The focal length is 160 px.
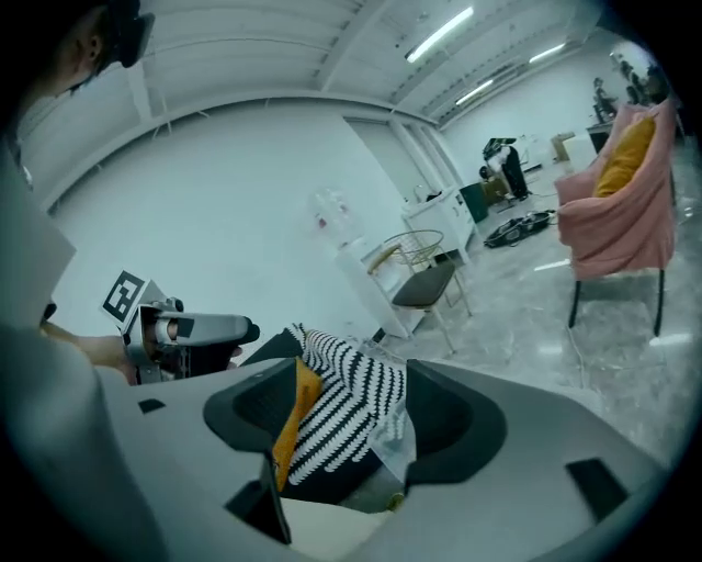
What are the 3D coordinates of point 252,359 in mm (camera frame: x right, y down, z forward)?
(-629, 515, 952)

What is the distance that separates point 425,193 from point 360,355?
2.475m

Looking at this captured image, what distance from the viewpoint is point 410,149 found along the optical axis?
2.936 metres

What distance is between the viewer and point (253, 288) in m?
1.073

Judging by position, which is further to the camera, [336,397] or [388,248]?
[388,248]

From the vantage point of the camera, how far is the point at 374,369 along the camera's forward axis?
1.988 ft

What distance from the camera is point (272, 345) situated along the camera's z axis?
3.349ft

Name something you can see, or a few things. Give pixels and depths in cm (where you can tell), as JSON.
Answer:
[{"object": "striped sofa", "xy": [353, 397], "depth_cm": 62.1}, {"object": "orange pillow", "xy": [292, 423]}]

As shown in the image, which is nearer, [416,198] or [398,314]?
[398,314]

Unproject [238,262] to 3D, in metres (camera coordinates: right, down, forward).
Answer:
(-0.771, -0.130, 1.044)

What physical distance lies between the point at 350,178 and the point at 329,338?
5.572 ft

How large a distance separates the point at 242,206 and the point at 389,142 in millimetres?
3182

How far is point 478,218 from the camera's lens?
256.3 cm

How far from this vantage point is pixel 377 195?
1856mm

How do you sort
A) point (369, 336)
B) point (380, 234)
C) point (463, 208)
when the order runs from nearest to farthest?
1. point (369, 336)
2. point (380, 234)
3. point (463, 208)

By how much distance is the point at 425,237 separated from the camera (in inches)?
77.52

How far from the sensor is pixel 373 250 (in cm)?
124.2

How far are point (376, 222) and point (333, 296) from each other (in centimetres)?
97.4
